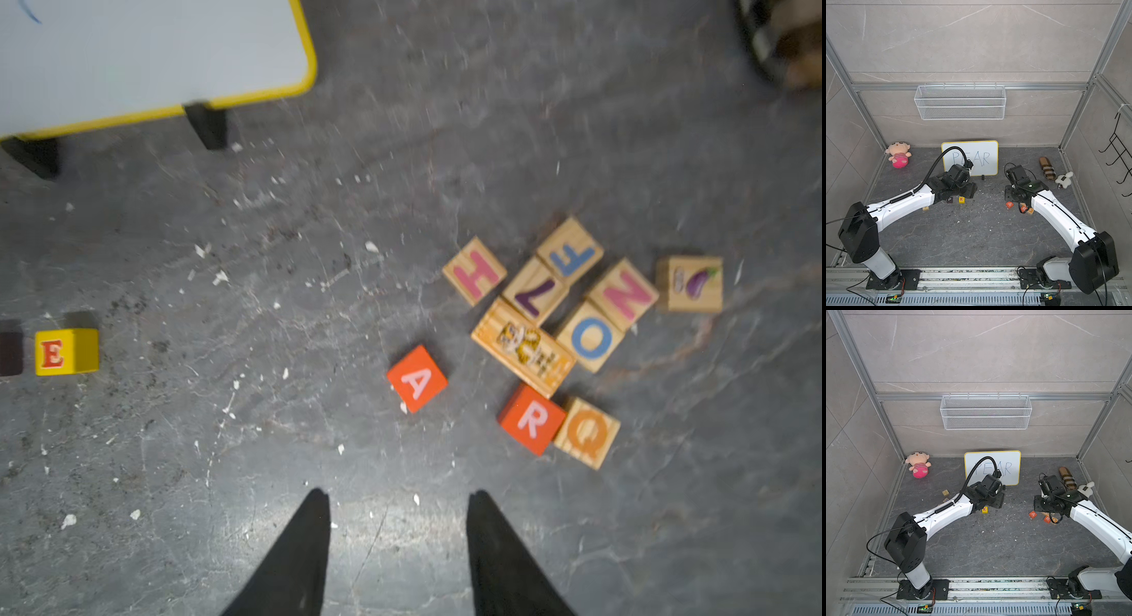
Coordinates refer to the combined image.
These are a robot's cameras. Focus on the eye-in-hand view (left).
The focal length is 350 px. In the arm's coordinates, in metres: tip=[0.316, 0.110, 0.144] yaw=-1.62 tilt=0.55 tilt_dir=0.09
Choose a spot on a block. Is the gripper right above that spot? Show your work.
Block: pixel (416, 378)
Where the gripper would land: (421, 410)
Offset right in the image ≈ -0.004 m
Offset up in the image ≈ 0.018 m
Image right, in the arm's axes = (cos(yaw), sin(yaw)) = (cos(-1.62), sin(-1.62)) = (-0.049, -0.999)
Image up, in the arm's axes = (-sin(yaw), cos(yaw)) = (0.999, -0.049)
Move = offset right · image right + offset up · image up = -0.004 · (-0.049, -0.999) + 0.018 · (0.999, -0.049) = (0.018, 0.003) m
Target = tip + move = (0.316, 0.110) + (0.018, 0.003) = (0.334, 0.113) m
Distance to move = √(0.018² + 0.003²) = 0.018 m
Lined up (within 0.02 m)? 0.018 < 0.02, so yes
